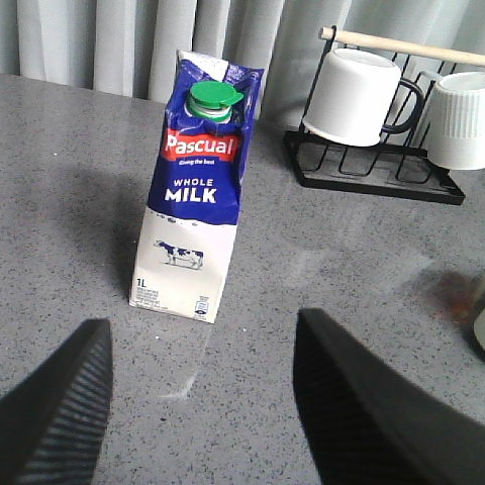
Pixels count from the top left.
In this image, is the milk carton near <187, 239> narrower than 3 cm?
Answer: No
Quick one: is the plain white mug near <357, 83> under 30 cm wide?
Answer: Yes
How far from the camera would you say the milk carton near <187, 239> is? No need to be exact.
Answer: 37 cm
What is the longest measurement of the milk carton near <187, 239>? No need to be exact.
Answer: 21 cm
